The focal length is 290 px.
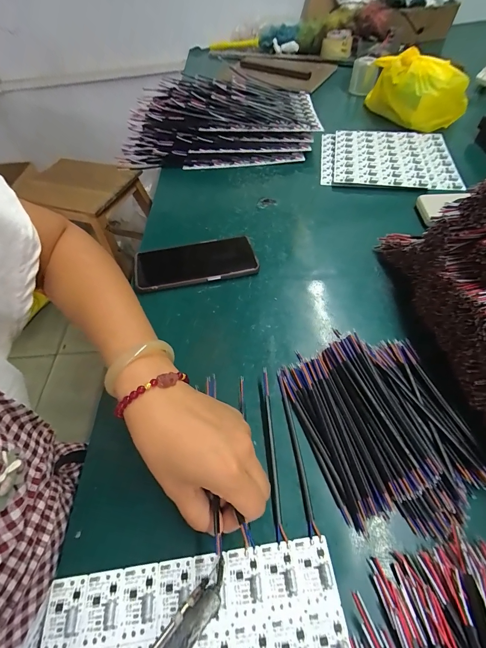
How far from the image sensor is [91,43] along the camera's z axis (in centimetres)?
107.7

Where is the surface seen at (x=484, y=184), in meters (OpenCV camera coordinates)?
(0.207, -0.120, 0.250)

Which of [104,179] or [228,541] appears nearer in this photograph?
[228,541]

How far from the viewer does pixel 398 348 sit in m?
0.312

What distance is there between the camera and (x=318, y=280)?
0.385m

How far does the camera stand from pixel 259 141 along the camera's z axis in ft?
1.881

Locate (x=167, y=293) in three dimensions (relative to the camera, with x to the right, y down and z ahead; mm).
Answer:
(-98, -40, 378)

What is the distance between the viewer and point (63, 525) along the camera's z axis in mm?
291

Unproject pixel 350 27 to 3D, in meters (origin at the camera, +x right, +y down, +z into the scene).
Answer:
(0.299, -0.828, 0.812)

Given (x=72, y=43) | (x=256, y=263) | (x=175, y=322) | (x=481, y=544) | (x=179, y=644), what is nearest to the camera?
(x=179, y=644)

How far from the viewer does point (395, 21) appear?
2.571ft

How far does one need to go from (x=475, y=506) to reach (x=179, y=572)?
0.783ft

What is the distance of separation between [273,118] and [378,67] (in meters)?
0.278

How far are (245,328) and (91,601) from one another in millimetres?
262

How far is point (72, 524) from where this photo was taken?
235 mm

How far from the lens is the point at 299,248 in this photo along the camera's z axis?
43.2 centimetres

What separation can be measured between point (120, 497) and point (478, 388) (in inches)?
13.01

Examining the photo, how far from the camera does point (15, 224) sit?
0.780 feet

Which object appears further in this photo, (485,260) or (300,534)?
(485,260)

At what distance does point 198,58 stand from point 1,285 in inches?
45.70

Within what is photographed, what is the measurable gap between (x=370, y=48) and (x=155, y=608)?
4.054ft

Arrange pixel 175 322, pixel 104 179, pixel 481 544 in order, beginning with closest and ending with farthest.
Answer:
pixel 481 544, pixel 175 322, pixel 104 179

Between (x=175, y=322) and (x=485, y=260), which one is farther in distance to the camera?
(x=175, y=322)
